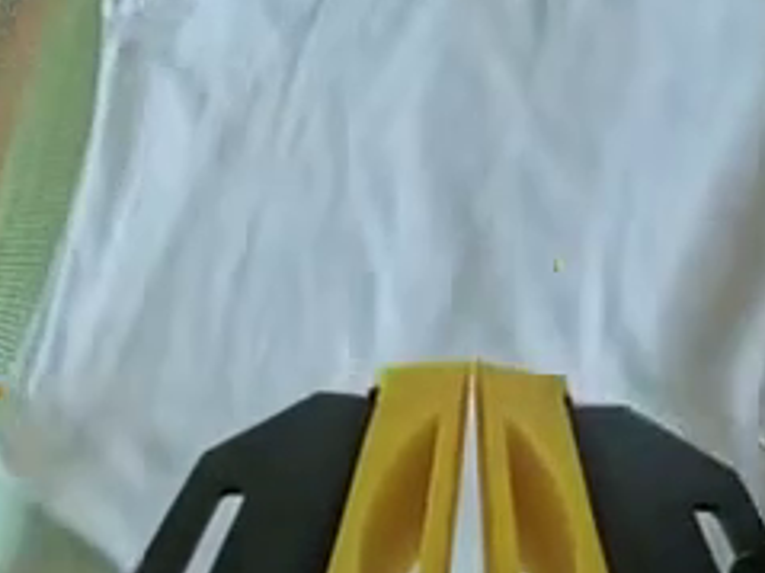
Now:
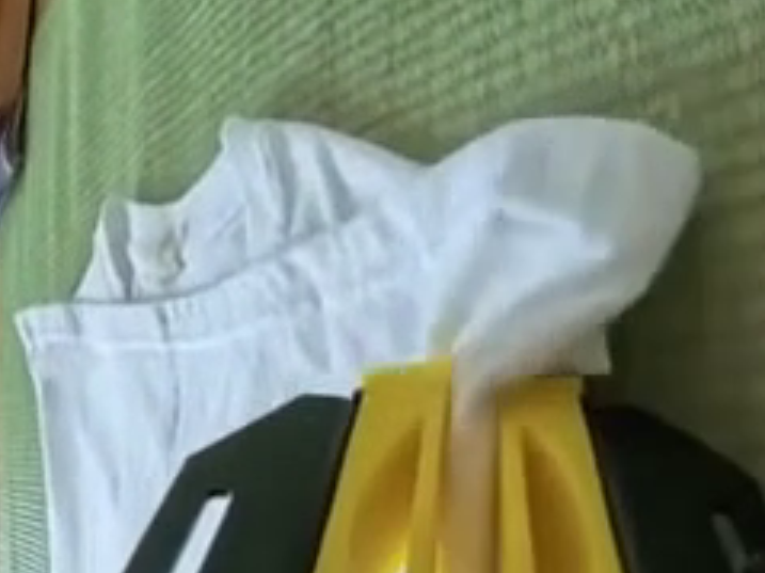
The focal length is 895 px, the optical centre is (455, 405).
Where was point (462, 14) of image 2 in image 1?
out of view
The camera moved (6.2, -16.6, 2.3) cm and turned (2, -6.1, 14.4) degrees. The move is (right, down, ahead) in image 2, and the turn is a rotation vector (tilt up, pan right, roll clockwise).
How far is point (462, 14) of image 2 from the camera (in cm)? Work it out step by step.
Same point in image 1: out of view, so can't triangulate
Depth ≈ 24.3 cm
